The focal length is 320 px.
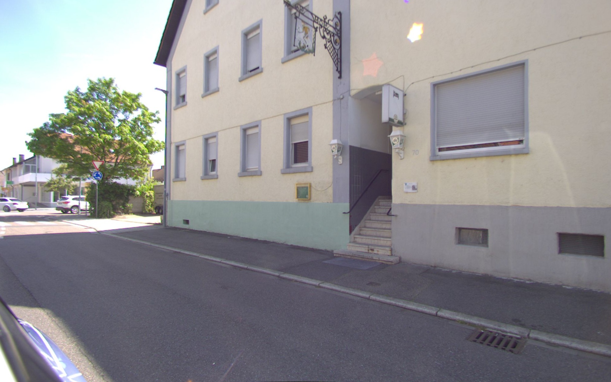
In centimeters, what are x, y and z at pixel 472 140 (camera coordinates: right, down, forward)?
(338, -94, 626)

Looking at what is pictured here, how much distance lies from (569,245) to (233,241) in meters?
8.42

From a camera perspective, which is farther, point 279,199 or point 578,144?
point 279,199

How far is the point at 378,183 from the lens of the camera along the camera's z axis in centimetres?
899

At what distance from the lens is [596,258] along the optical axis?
486 centimetres

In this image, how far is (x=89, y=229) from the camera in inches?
625

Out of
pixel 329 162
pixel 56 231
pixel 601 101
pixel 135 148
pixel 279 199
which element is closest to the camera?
pixel 601 101

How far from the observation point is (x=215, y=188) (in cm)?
1246

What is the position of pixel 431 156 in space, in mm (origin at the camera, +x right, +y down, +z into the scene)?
(2731, -676, 6647)

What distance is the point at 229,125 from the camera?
1184 centimetres

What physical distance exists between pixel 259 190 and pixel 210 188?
3175 mm

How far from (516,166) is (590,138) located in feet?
3.40

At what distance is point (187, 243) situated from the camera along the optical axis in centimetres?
1024

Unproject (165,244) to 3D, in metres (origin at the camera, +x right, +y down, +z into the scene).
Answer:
(-4.32, 1.70, 10.15)

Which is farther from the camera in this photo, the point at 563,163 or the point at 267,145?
the point at 267,145

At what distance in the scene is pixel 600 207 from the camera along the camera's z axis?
15.9 ft

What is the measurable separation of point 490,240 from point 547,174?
4.78ft

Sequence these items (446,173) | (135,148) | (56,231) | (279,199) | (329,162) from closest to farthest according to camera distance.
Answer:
(446,173)
(329,162)
(279,199)
(56,231)
(135,148)

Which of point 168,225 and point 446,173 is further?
point 168,225

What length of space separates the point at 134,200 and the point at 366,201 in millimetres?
23007

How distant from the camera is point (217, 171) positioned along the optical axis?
1233 cm

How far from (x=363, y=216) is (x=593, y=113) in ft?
16.3

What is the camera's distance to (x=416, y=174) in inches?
270
